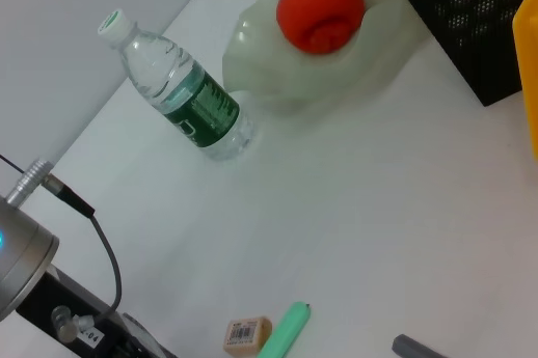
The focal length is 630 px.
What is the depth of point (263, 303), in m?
0.466
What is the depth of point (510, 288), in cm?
34.5
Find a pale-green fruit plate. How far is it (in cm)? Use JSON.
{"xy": [289, 89], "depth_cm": 57.7}
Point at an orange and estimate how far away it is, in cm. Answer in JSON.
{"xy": [320, 10], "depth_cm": 60.1}
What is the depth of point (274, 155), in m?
0.583
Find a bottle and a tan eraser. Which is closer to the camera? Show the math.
Bottle: at (186, 89), depth ~ 58.2 cm
Tan eraser: at (247, 334), depth ~ 43.7 cm
Comparison: 43.7 < 58.2
Answer: tan eraser
